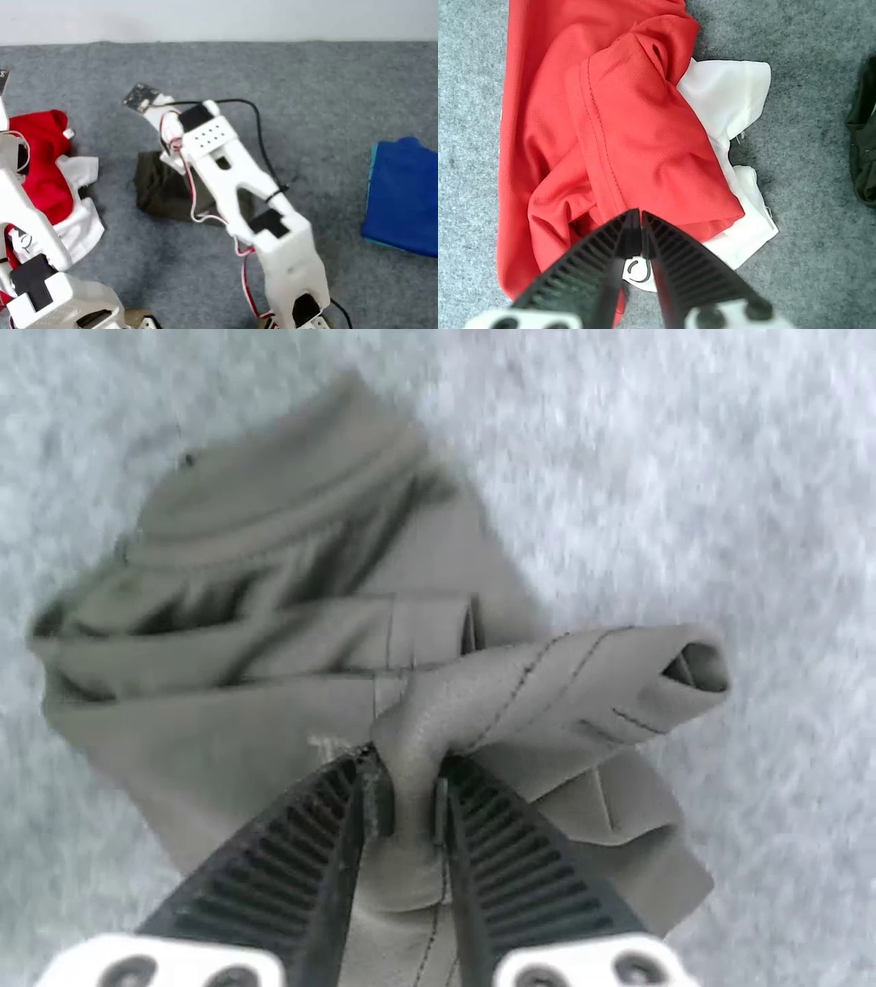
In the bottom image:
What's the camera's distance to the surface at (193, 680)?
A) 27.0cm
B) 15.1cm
B) 15.1cm
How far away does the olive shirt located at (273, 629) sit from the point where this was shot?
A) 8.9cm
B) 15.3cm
B) 15.3cm
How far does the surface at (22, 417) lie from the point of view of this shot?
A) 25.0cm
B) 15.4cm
B) 15.4cm
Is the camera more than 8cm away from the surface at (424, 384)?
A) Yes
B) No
A) Yes
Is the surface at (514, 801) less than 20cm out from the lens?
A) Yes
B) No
A) Yes
